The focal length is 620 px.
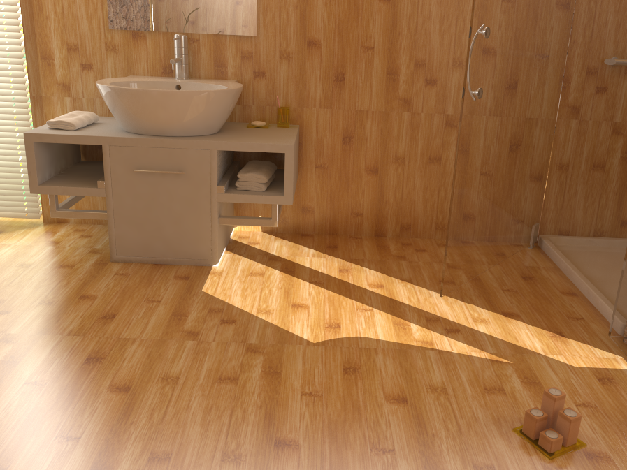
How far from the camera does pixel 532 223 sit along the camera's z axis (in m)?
3.11

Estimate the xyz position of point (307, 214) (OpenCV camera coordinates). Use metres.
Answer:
(-0.03, -0.11, 3.23)

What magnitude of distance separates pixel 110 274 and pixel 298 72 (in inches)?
50.5

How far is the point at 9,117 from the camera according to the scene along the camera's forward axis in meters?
3.10

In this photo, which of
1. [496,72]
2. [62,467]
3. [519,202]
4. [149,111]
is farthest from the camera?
[519,202]

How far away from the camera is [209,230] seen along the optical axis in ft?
8.99

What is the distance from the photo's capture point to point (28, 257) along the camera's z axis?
2822 mm

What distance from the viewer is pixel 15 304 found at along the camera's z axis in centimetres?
238

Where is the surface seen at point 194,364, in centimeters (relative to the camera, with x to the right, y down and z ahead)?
(-38, 42, 202)

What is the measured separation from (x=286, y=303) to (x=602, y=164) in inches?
71.1

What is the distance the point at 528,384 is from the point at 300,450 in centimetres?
80

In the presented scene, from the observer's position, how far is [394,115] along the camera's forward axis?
3046 millimetres

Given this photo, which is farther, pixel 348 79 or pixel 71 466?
pixel 348 79

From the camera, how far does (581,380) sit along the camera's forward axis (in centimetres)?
201

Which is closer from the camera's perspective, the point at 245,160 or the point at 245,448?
the point at 245,448

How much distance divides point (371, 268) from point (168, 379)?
119cm

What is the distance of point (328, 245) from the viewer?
3.11 m

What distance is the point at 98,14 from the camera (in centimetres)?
292

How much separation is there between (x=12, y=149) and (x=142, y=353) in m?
1.64

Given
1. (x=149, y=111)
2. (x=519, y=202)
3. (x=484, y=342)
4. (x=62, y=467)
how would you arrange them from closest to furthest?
(x=62, y=467) < (x=484, y=342) < (x=149, y=111) < (x=519, y=202)

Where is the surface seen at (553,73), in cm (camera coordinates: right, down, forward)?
(111, -75, 283)

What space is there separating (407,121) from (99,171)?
4.94 ft

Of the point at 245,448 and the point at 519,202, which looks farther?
the point at 519,202
